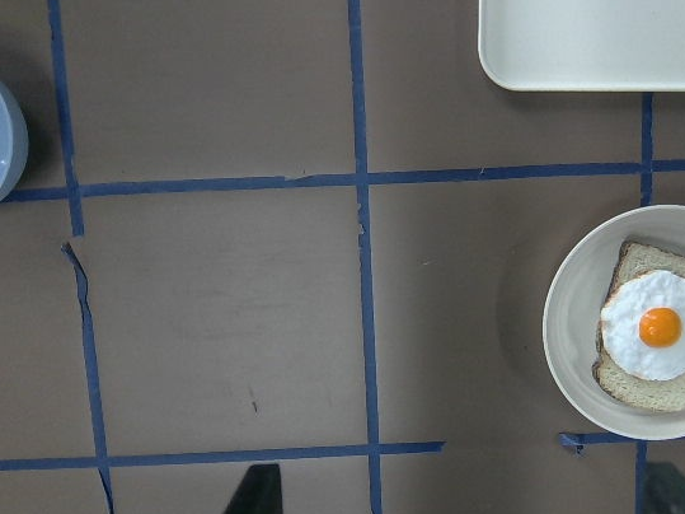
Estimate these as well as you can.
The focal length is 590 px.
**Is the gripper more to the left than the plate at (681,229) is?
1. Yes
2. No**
1

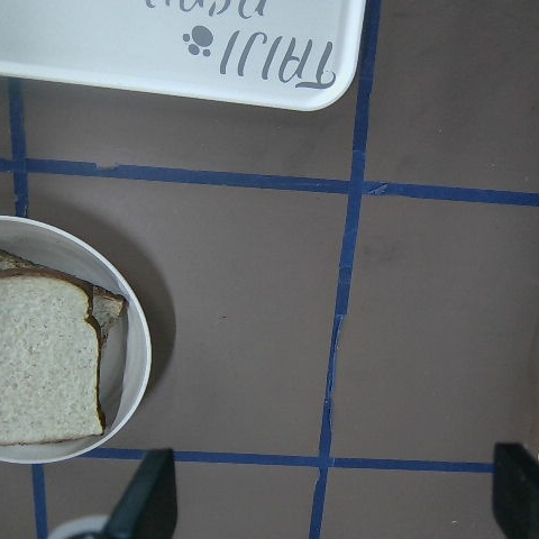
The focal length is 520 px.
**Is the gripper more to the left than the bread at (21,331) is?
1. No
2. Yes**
1

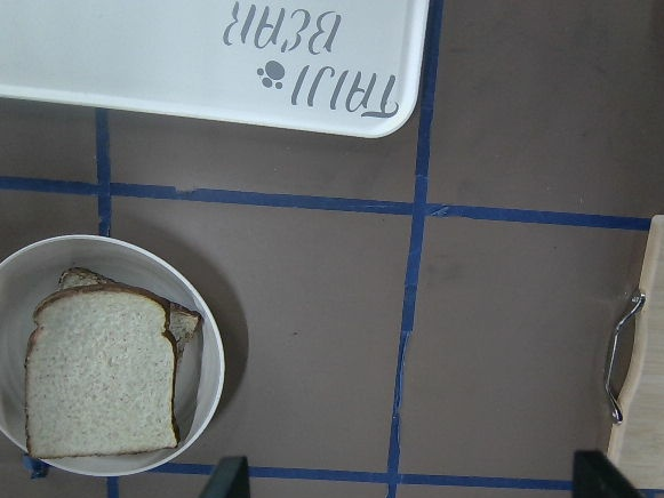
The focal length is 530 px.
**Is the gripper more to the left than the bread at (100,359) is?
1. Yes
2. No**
2

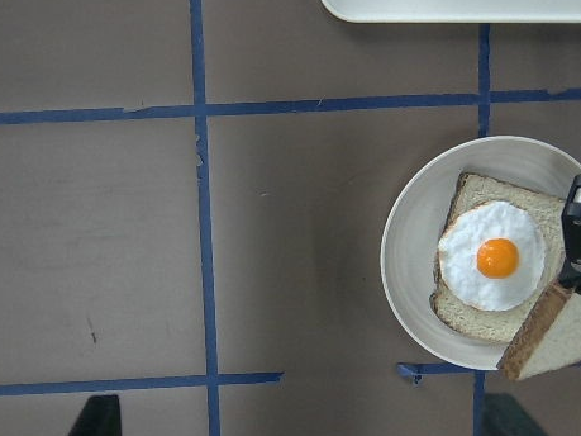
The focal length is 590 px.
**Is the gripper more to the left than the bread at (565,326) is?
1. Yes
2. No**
1

